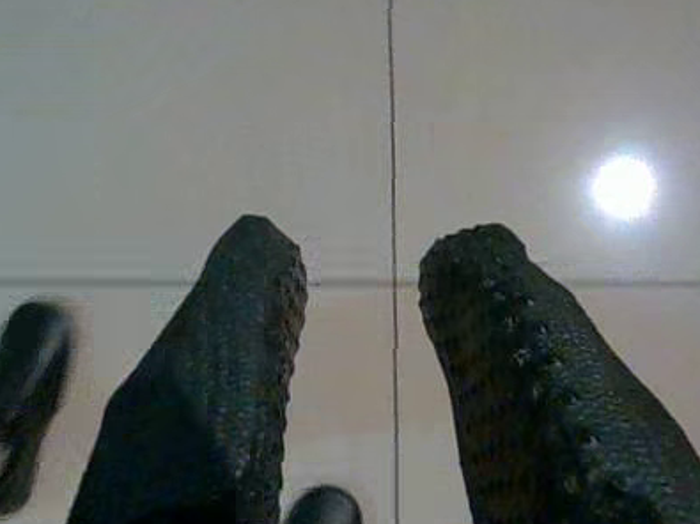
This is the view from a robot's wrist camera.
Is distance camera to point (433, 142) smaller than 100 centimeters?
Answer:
yep
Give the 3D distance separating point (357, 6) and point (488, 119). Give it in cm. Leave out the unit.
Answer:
17.1
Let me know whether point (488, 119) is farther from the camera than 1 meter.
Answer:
nope
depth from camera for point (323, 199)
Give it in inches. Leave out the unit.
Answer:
26.7
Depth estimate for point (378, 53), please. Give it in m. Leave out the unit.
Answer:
0.690
